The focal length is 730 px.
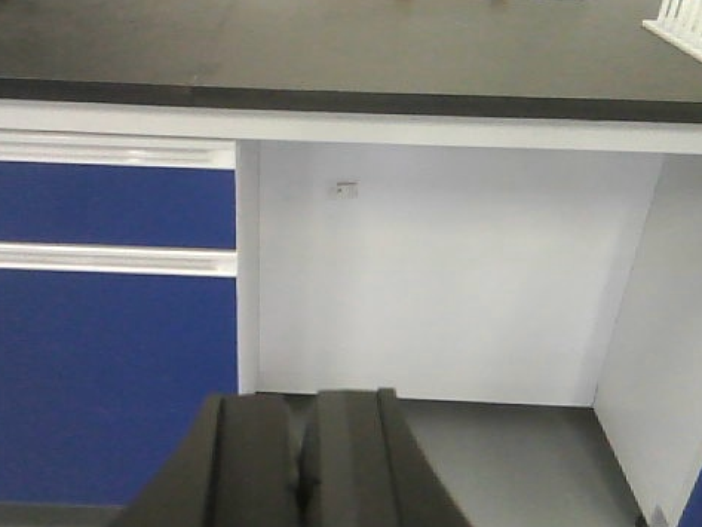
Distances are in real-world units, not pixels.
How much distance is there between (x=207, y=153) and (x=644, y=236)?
0.771 m

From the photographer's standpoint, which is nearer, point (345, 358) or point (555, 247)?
point (555, 247)

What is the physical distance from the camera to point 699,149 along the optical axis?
832 mm

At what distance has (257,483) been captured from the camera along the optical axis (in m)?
0.094

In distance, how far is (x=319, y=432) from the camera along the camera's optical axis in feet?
0.332

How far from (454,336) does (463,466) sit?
0.236m

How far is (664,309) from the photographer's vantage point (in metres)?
1.170

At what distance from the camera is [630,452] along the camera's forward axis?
1.242m

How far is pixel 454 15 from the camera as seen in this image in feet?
3.661

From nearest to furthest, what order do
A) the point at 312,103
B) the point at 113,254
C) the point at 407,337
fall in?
the point at 312,103 < the point at 113,254 < the point at 407,337

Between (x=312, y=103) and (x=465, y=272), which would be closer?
(x=312, y=103)

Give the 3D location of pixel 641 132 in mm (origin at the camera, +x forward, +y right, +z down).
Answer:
(817, 310, -140)

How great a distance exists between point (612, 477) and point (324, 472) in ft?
4.288

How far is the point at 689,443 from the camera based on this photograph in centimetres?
107.5

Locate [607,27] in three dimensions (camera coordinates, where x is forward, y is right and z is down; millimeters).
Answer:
(1093, 368, -340)

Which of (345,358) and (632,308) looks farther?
(345,358)

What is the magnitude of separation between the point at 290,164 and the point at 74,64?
436 mm

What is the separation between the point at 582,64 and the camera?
36.64 inches

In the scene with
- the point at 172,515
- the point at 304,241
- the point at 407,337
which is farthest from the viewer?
the point at 407,337

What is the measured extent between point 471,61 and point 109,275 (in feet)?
1.714

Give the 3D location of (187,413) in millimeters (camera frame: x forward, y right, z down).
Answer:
(1022, -229, 212)

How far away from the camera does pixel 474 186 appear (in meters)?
1.225

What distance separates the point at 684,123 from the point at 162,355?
0.685 meters
